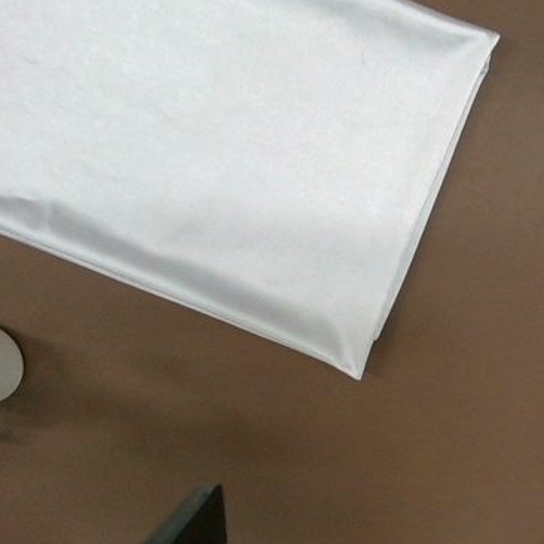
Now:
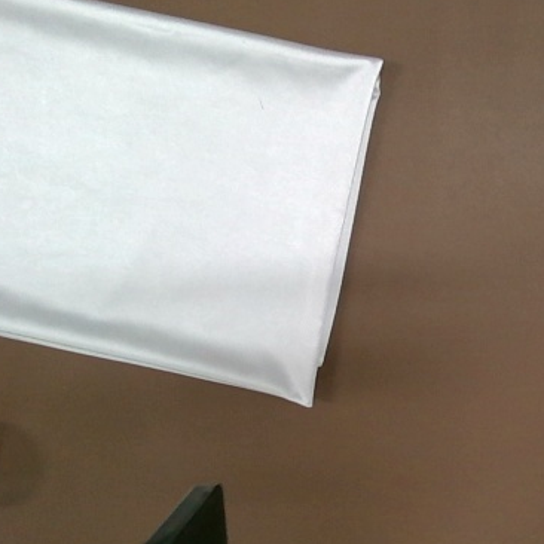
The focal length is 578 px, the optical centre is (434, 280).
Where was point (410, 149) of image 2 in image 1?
[509, 133]
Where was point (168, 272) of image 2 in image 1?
[236, 217]
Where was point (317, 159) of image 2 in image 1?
[411, 127]
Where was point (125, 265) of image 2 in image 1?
[192, 202]
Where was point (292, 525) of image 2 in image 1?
[316, 493]
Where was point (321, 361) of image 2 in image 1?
[378, 335]
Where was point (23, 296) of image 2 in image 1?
[81, 216]
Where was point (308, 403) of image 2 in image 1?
[357, 375]
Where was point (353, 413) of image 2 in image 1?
[399, 393]
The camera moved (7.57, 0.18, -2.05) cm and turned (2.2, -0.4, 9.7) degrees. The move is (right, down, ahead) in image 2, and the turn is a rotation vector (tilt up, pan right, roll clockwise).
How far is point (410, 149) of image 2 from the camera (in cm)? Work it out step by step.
Match in image 1: (509, 133)
Lens distortion: small
Without the rotation = (509, 133) rotated by (-2.2, 0.4, -9.7) degrees = (489, 145)
Shift in x = 489 - 410 = 79 px
Pixels from centre = 489 - 434 = 55 px
Depth = (focal length · move right - pixels from centre · move ahead) / shift = (578 · 7.57 - 55 · (-2.05)) / 79 = (4375.46 - (-112.75)) / 79 = 4488.21 / 79 = 56.8 cm
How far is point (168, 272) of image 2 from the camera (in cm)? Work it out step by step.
Match in image 1: (236, 217)
Lens distortion: small
Without the rotation = (236, 217) rotated by (-2.2, 0.4, -9.7) degrees = (235, 273)
Shift in x = 235 - 168 = 67 px
Pixels from centre = 235 - 434 = -199 px
Depth = (focal length · move right - pixels from centre · move ahead) / shift = (578 · 7.57 - (-199) · (-2.05)) / 67 = (4375.46 - 407.95) / 67 = 3967.51 / 67 = 59.2 cm
